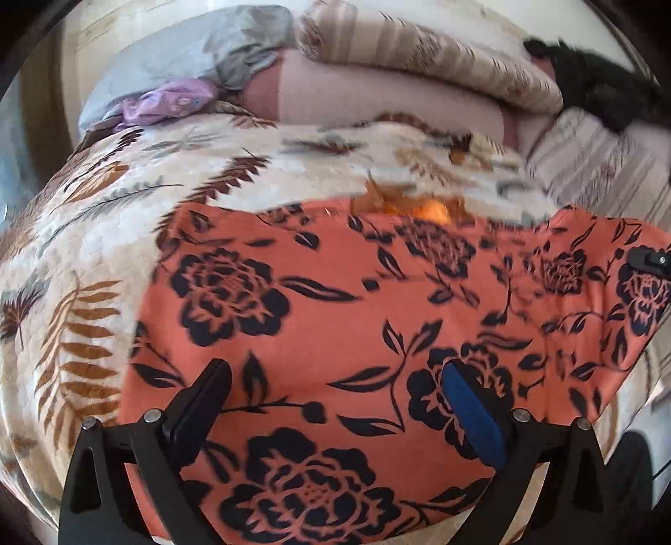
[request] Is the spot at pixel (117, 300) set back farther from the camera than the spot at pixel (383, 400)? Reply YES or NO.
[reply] YES
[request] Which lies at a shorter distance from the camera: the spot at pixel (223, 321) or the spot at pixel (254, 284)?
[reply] The spot at pixel (223, 321)
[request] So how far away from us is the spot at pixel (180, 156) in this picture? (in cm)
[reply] 31.5 centimeters
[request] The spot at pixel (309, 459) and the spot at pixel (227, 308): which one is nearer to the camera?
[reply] The spot at pixel (309, 459)
